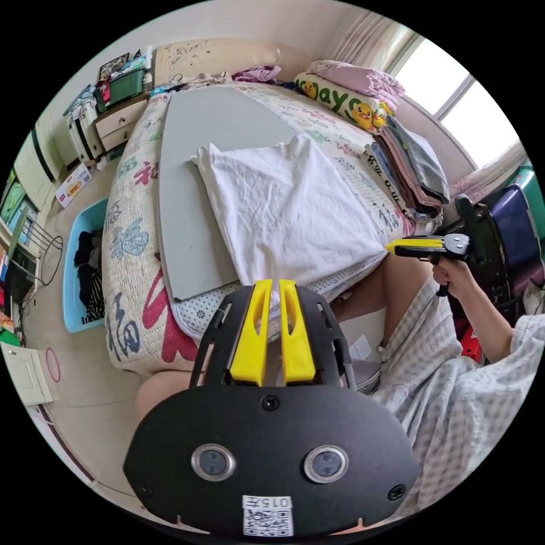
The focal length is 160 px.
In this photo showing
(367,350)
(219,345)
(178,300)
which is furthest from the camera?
(367,350)

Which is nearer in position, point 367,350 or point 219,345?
point 219,345

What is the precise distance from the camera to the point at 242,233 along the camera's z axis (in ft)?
0.72

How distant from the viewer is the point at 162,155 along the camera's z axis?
258 millimetres

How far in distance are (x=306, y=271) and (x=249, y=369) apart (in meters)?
0.18

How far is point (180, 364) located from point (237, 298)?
168mm

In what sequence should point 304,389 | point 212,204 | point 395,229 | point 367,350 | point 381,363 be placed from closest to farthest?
point 304,389, point 212,204, point 381,363, point 395,229, point 367,350

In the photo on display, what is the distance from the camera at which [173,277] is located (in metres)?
0.19

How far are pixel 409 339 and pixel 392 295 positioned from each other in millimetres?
130

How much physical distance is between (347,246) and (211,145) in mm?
351

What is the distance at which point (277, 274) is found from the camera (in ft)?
0.71

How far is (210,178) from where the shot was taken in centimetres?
24.2

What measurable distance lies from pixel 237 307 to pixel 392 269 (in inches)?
17.23

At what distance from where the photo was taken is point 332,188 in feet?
0.95

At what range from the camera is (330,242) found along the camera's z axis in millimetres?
252

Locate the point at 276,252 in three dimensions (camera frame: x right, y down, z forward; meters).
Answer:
(0.002, -0.034, 0.219)

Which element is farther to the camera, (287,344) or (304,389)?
(287,344)

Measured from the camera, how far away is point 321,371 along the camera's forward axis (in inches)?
2.36

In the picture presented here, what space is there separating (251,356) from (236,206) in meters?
0.23

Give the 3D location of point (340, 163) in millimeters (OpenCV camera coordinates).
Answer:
(222, -381, 429)

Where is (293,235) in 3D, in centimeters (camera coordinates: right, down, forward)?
(2.7, -6.2, 23.2)

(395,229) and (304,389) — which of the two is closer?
(304,389)

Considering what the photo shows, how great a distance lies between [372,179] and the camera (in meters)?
0.45
